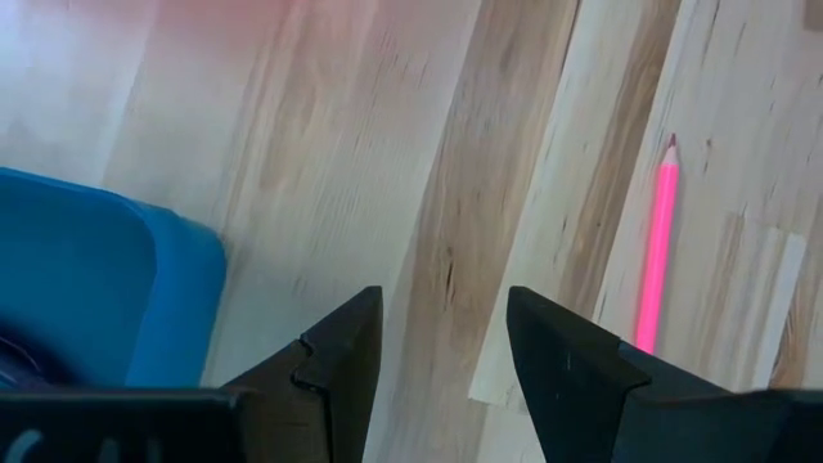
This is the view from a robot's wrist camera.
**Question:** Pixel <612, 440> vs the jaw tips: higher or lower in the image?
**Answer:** Lower

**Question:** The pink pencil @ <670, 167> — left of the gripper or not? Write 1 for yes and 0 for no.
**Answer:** 0

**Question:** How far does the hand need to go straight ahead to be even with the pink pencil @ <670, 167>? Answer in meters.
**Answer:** About 0.091 meters

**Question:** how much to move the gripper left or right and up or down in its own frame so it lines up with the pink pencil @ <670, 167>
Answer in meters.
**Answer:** 0.106 meters right, 0.020 meters up

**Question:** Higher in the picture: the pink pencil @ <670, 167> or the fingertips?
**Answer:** The pink pencil @ <670, 167>

